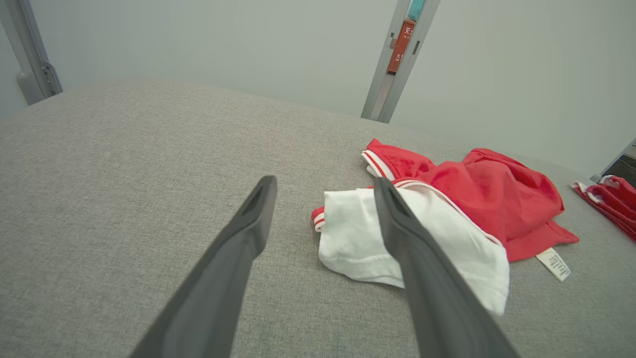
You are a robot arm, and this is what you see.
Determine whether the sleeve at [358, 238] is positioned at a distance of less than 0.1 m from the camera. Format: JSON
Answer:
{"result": false}
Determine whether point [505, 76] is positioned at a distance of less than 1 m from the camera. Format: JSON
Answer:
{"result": true}
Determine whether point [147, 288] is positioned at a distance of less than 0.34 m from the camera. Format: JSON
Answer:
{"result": true}
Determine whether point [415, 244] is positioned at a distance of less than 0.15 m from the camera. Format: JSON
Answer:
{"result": true}
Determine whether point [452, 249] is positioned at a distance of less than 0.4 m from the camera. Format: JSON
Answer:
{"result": true}
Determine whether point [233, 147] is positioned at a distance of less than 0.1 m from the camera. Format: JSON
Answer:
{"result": false}
